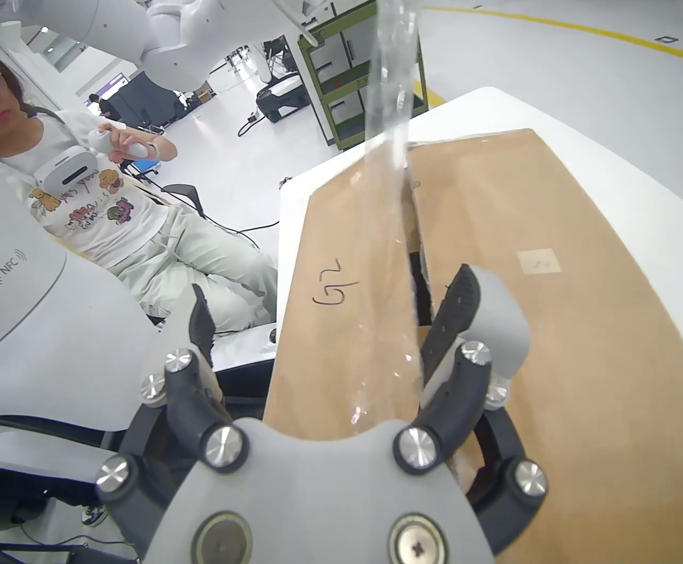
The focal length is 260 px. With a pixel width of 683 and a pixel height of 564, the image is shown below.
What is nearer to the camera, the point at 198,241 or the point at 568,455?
the point at 568,455

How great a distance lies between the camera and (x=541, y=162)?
0.191 m

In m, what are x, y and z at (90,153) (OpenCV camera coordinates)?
(-0.649, -0.341, 0.663)

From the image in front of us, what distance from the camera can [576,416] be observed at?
0.331ft

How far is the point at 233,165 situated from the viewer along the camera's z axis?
109.25 inches

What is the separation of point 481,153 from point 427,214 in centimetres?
9.0

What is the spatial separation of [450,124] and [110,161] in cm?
96.2

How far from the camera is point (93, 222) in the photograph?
2.400 feet

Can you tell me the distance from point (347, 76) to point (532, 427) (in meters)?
2.013

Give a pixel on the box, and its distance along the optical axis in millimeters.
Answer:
(534, 320), 130 millimeters

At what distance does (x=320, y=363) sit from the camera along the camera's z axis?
173 mm

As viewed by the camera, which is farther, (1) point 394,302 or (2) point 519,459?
(1) point 394,302

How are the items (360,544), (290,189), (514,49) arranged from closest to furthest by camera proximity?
(360,544) → (290,189) → (514,49)

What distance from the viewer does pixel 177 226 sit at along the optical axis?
85.3 centimetres

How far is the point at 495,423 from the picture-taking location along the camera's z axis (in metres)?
0.072

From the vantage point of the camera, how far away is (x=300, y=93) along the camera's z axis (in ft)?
9.468

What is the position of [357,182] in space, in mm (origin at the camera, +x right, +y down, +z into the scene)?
(29, -96, 258)

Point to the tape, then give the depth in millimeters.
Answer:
(388, 212), 216 millimeters

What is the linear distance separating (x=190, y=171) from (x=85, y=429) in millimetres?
3666
